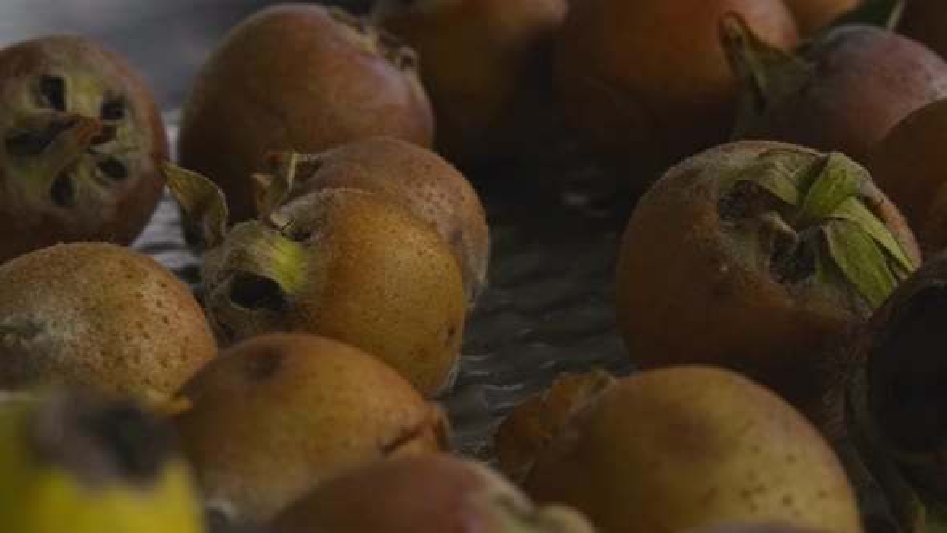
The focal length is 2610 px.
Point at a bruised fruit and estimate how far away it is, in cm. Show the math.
Position in the image: (331, 275)
Edges: (170, 188), (463, 323)
Apparent size = √((463 - 170)² + (323 - 188)²) = 323 px
True size ≈ 4.3 cm
Depth = focal length × true size / apparent size = 2610 × 4.3 / 323 = 34.7 cm
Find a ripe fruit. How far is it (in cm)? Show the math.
Position in the image: (758, 267)
Edges: (617, 292), (912, 238)
Apparent size = √((912 - 617)² + (292 - 238)²) = 300 px
True size ≈ 4.0 cm
Depth = focal length × true size / apparent size = 2610 × 4.0 / 300 = 34.8 cm
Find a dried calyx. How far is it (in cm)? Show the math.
Position in the image: (814, 223)
Edges: (727, 172), (902, 278)
Apparent size = √((902 - 727)² + (278 - 172)²) = 205 px
True size ≈ 2.7 cm
Depth = focal length × true size / apparent size = 2610 × 2.7 / 205 = 34.4 cm
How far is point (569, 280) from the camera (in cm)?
43.6
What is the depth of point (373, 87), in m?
0.43
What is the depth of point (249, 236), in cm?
34.1
